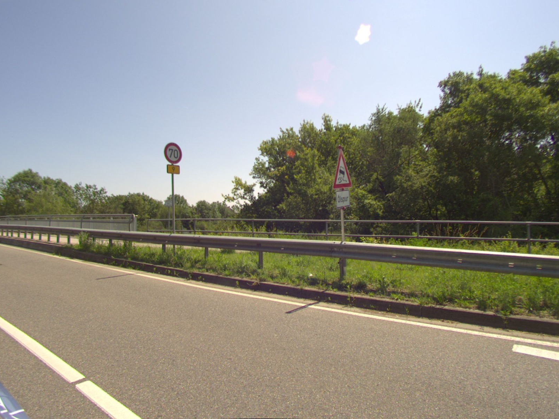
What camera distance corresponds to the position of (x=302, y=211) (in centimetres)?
2213

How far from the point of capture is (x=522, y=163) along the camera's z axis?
1738cm

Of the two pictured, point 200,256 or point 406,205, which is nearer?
point 200,256

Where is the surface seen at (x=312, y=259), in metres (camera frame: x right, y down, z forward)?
(0.74, 1.12, 8.04)

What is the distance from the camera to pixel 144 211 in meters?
73.3

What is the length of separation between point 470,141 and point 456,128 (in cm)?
132

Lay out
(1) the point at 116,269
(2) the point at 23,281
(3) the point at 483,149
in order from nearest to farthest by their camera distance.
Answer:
(2) the point at 23,281
(1) the point at 116,269
(3) the point at 483,149

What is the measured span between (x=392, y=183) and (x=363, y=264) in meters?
14.9

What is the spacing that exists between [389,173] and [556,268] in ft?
55.4

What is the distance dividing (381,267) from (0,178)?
209 ft

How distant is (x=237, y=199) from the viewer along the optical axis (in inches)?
1113

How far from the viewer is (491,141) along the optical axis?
19649mm

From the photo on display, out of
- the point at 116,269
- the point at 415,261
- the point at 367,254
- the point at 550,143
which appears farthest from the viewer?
the point at 550,143

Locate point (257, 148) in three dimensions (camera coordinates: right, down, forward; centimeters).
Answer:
(-200, -533, 3132)

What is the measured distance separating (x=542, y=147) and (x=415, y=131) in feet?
22.1

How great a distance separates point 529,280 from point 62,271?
10569 millimetres

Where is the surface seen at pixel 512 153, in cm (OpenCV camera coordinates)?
(1157, -269, 1782)

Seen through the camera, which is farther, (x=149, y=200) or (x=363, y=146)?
(x=149, y=200)

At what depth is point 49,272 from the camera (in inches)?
358

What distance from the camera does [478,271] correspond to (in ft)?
19.2

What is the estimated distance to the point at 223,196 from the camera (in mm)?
27809

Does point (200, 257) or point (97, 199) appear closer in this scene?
point (200, 257)

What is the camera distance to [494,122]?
72.3 feet
